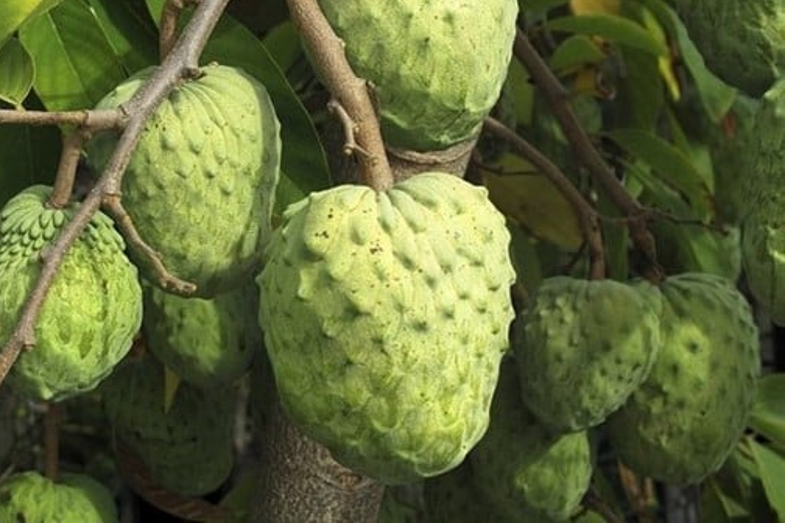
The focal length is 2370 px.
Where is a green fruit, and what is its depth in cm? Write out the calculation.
Location: (390, 322)
Opposite edges: (383, 481), (399, 182)
Span in the image = sqrt((399 - 383)**2 + (481 - 182)**2) = 299 px
Actual span ~ 11.2 cm
Depth = focal length * actual span / span in the image = 2370 * 11.2 / 299 = 88.8 cm
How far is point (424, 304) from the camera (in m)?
0.88
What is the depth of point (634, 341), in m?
1.26
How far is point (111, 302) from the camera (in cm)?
93.3
